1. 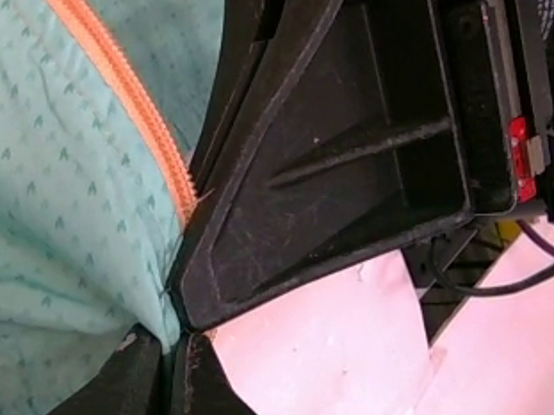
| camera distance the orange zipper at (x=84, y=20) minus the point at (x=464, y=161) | -3.1 centimetres. |
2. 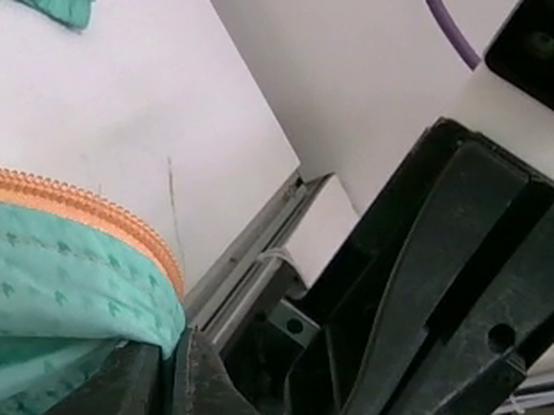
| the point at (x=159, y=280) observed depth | 13.2 centimetres. |
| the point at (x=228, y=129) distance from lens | 63.1 centimetres. |
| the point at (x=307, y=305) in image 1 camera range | 38.8 centimetres. |
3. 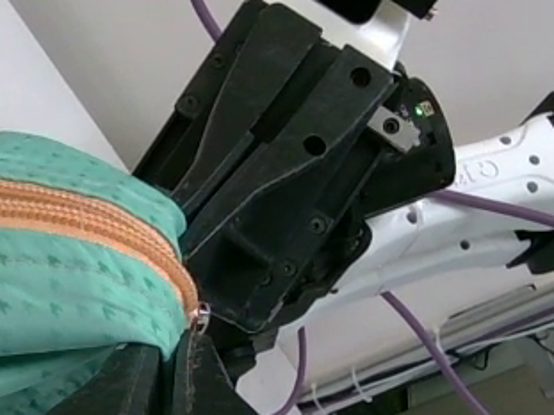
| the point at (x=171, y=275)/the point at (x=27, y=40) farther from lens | The point at (x=27, y=40). |
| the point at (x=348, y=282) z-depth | 47.8 centimetres. |
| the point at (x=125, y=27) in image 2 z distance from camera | 54.9 centimetres. |
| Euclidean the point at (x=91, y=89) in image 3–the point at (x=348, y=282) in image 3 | 45.0 centimetres. |
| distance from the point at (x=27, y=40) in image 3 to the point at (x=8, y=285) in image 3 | 64.5 centimetres. |
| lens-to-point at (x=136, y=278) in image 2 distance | 12.9 centimetres. |
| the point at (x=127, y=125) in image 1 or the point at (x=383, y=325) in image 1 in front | The point at (x=127, y=125) in image 1. |
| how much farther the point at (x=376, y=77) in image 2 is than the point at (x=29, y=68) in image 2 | 28.8 centimetres. |
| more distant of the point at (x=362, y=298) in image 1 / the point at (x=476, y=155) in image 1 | The point at (x=362, y=298) in image 1. |
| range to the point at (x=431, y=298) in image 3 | 80.9 centimetres. |
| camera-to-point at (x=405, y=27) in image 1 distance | 16.9 centimetres. |
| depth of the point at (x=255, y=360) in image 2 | 49.6 centimetres. |
